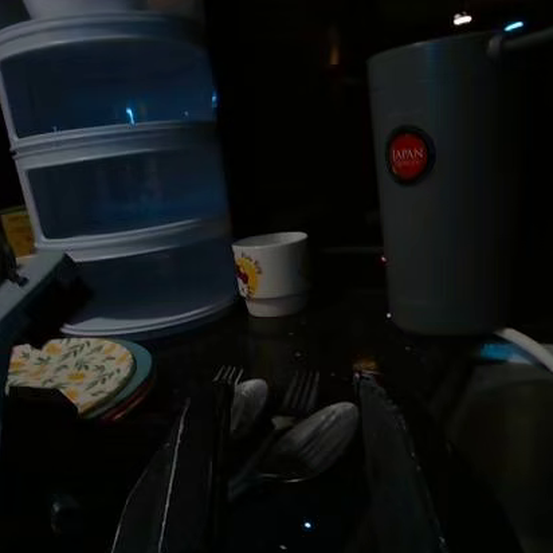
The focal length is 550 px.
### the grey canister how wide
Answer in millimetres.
110

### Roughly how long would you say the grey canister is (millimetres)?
238

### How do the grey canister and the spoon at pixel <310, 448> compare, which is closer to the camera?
spoon

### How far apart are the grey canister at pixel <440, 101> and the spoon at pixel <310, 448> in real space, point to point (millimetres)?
286

